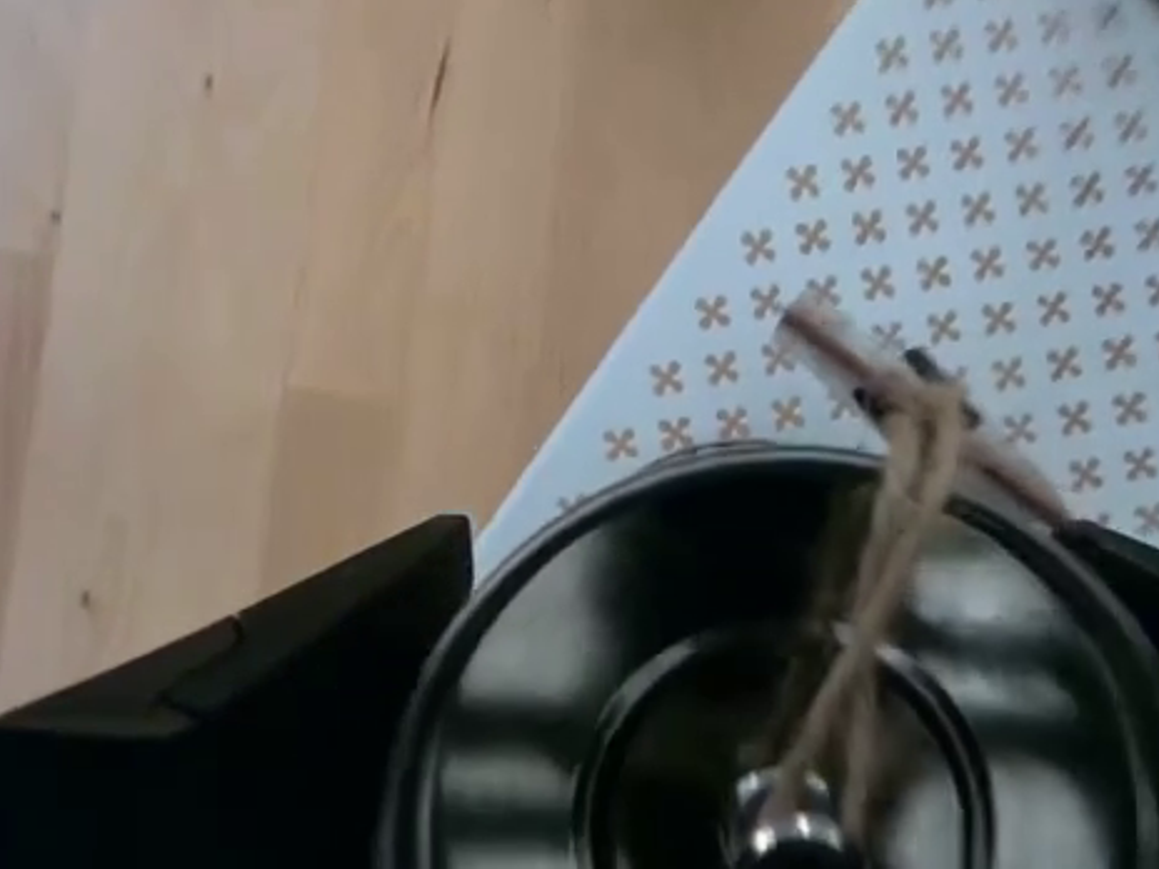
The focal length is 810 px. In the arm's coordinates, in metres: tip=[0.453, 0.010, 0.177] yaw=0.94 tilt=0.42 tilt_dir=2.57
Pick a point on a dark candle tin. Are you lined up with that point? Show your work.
Dark candle tin: at (798, 645)
Going straight down, the gripper lands at: (772, 554)
Error right in the picture: about 0.001 m
Error up in the picture: about -0.007 m
Picture right, in the arm's axes = (cos(yaw), sin(yaw)) = (cos(0.94), sin(0.94)) = (0.590, 0.808)
Picture up, in the arm's axes = (-sin(yaw), cos(yaw)) = (-0.808, 0.590)
Move = error right * picture right + error up * picture up = 0.001 * (0.590, 0.808) + (-0.007) * (-0.808, 0.590) = (0.006, -0.003) m
Goal = tip + move = (0.453, 0.010) + (0.006, -0.003) = (0.459, 0.007) m
Length of the move = sqrt(0.006^2 + (-0.003)^2) = 0.007 m
Lined up (within 0.02 m)? 0.007 < 0.02, so yes
